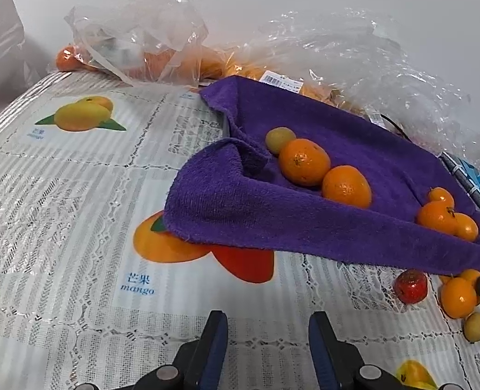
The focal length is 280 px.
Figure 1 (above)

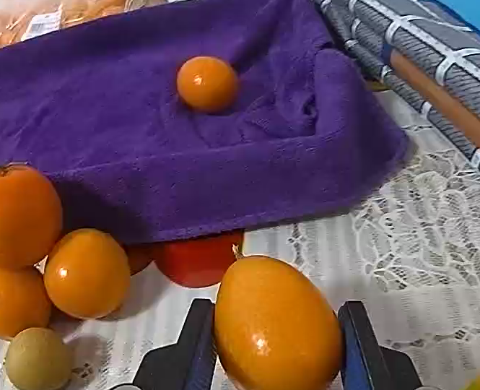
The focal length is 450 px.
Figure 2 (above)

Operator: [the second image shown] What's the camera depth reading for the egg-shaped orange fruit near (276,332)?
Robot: ~101 mm
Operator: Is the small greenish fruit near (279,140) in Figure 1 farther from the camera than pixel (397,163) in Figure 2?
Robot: Yes
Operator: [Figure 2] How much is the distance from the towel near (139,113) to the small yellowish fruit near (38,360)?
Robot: ~167 mm
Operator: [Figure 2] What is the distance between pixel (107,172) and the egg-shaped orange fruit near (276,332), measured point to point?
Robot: ~102 mm
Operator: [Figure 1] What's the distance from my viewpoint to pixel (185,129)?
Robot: ~249 mm
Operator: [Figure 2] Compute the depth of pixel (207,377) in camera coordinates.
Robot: ~101 mm
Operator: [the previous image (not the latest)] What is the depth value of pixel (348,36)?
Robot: ~405 mm
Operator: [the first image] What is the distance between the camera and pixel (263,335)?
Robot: ~122 mm
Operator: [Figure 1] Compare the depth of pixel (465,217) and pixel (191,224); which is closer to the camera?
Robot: Pixel (191,224)
